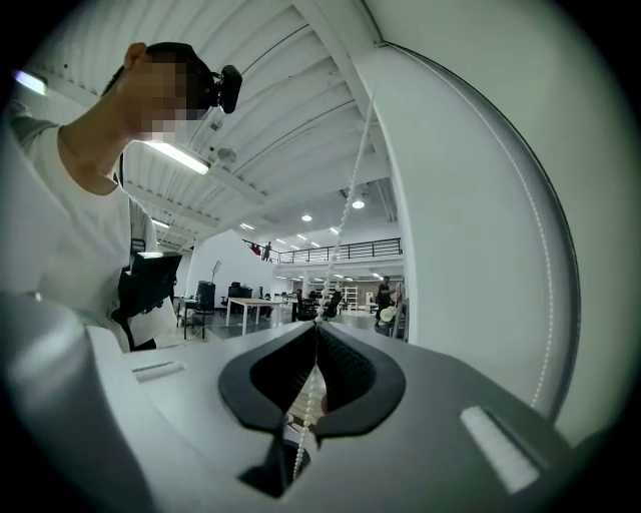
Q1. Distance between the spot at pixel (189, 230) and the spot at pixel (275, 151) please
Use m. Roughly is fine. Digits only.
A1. 4.2

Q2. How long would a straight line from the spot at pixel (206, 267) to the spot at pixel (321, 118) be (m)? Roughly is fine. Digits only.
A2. 4.8

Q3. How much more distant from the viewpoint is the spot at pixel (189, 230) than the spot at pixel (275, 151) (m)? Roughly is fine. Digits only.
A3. 2.3

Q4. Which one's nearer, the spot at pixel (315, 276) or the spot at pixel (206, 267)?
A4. spot at pixel (206, 267)

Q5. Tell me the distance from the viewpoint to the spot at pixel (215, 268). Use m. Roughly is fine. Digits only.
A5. 4.1

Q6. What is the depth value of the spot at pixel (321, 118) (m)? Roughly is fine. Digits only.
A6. 1.1

